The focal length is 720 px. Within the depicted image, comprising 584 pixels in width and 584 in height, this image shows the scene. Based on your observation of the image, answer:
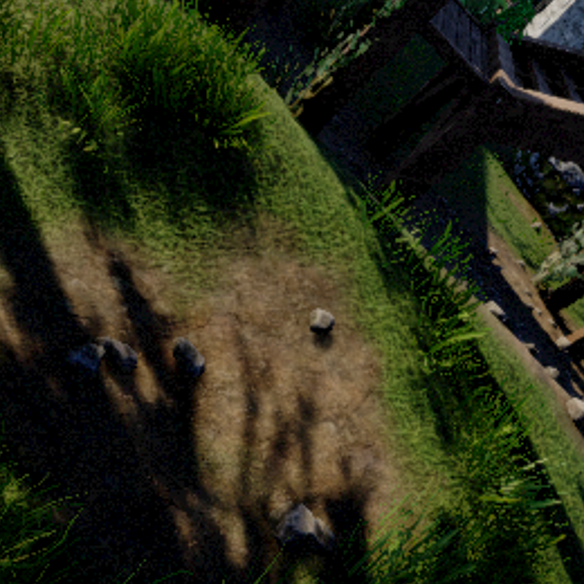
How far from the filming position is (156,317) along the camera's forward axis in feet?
15.7

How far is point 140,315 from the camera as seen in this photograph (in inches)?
185

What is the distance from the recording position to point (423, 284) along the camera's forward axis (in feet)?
20.4

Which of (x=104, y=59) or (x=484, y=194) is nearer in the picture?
(x=104, y=59)

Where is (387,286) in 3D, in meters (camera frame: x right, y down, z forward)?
(0.77, -0.02, 6.06)

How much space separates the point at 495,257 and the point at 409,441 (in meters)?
8.88

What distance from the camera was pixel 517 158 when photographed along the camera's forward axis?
19554 millimetres

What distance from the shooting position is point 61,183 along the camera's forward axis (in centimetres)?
483

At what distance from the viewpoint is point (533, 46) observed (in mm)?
10406

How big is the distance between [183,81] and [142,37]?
1.40ft

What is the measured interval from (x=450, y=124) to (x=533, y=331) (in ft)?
16.4

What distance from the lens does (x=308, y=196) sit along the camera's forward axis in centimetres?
605

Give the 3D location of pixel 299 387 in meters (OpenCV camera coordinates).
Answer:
(0.04, 0.69, 5.08)

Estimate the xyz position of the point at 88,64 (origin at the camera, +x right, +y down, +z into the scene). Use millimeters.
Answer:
(-1499, -1643, 5295)

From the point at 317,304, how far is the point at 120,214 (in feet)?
5.35

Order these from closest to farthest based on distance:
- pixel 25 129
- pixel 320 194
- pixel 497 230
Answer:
pixel 25 129
pixel 320 194
pixel 497 230

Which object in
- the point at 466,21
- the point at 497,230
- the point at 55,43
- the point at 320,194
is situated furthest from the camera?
the point at 497,230

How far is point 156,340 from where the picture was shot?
4659mm

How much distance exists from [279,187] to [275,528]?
285 cm

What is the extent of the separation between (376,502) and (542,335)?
8.35m

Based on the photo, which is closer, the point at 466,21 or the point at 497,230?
the point at 466,21

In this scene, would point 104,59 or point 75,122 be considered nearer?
point 75,122

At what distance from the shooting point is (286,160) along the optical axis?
239 inches
